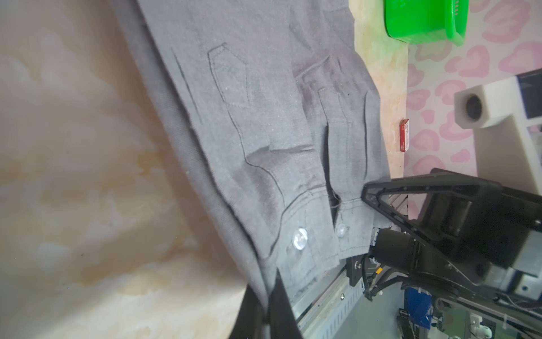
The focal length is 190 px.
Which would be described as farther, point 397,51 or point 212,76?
point 397,51

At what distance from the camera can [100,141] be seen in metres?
0.102

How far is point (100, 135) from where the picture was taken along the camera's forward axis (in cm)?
10.2

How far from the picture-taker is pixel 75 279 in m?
0.099

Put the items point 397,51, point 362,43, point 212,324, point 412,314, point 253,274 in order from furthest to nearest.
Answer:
1. point 412,314
2. point 397,51
3. point 362,43
4. point 212,324
5. point 253,274

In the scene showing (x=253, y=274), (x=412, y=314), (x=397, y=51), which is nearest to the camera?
(x=253, y=274)

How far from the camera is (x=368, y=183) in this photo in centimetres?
18.2

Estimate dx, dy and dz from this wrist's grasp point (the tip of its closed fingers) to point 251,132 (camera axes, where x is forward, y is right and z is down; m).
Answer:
(0.024, -0.007, -0.073)

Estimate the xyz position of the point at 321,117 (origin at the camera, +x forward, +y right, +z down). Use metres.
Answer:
(0.176, 0.053, -0.045)

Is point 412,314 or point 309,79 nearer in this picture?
point 309,79

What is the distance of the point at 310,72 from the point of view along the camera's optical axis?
0.609ft

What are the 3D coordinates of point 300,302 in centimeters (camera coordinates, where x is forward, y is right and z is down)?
(23.8, 4.6, 15.6)

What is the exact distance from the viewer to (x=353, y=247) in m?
0.189

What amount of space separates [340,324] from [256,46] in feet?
1.261

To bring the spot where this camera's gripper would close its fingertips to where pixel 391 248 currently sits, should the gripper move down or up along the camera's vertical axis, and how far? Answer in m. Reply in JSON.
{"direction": "down", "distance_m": 0.076}

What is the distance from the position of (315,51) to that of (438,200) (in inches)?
6.84

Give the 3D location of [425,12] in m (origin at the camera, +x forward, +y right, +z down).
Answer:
(0.314, 0.268, -0.244)

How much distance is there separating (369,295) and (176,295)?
1.114 feet

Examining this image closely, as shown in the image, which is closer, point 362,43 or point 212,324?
point 212,324

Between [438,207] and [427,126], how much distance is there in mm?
506

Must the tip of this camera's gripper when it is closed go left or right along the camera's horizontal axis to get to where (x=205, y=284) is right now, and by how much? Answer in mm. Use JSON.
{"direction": "left", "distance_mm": 46}

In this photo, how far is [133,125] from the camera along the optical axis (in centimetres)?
11.1

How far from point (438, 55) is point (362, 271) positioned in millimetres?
557

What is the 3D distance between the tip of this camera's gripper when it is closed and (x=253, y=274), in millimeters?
14

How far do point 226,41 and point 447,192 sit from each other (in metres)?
0.196

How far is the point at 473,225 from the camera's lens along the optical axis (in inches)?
5.73

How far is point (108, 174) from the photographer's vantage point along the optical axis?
10.5 cm
